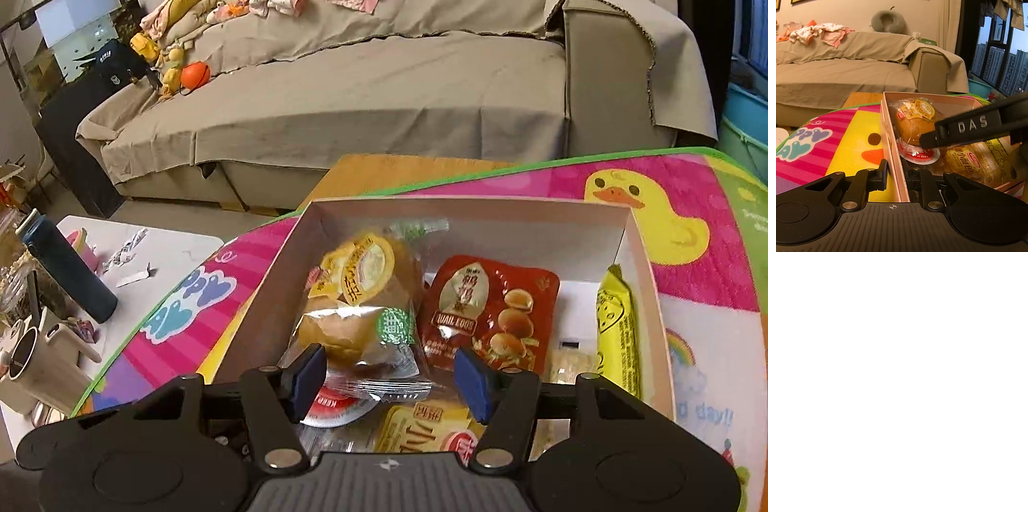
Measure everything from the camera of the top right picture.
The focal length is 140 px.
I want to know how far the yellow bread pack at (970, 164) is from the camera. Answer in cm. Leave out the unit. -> 16.0
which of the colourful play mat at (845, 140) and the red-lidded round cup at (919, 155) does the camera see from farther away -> colourful play mat
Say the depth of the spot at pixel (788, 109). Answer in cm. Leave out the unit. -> 76.1
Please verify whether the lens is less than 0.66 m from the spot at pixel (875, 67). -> No.
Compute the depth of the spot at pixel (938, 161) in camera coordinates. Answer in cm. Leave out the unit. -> 16.9
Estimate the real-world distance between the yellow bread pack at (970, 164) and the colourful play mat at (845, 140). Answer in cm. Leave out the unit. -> 18.1
